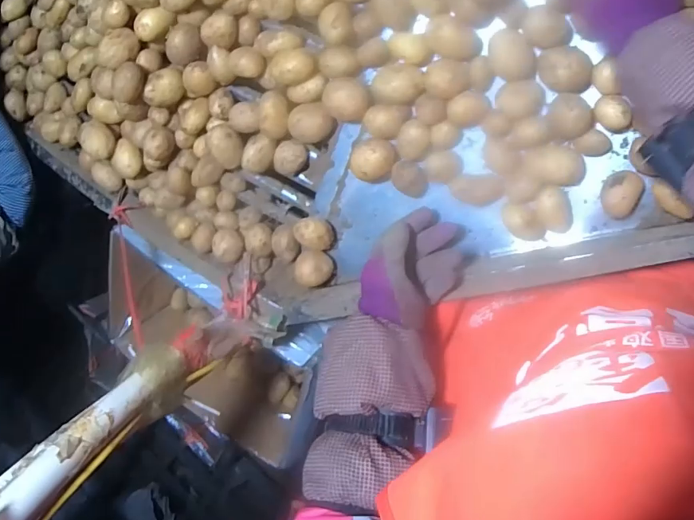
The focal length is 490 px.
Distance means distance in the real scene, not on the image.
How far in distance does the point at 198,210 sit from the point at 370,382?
1.154ft

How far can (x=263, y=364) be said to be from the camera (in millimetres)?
837

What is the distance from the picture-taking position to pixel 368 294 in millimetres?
480

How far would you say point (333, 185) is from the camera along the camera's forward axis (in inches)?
22.64

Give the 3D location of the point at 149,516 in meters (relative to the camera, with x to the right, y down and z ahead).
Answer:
(-1.131, 1.277, 2.172)

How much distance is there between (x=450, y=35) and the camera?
0.45 m

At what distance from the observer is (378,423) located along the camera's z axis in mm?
410

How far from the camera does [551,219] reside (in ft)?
1.51

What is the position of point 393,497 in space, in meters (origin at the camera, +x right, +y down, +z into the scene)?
(0.017, 0.117, 0.223)

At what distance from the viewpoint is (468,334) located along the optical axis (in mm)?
494

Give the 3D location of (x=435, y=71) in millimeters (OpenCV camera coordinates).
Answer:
(80, -188, 460)

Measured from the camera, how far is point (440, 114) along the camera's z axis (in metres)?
0.48

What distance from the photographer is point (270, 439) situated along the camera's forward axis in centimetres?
82.9
